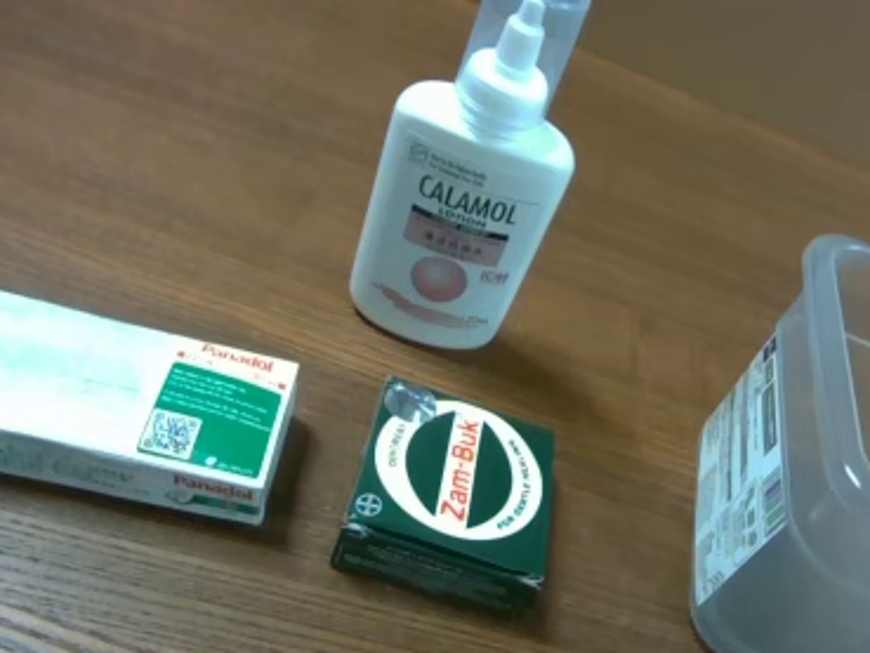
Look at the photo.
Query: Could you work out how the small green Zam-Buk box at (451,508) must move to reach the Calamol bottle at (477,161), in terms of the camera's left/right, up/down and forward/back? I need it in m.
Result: right: 0.01 m, then up: 0.11 m, then forward: 0.01 m
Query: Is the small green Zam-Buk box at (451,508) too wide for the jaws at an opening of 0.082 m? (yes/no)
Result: no
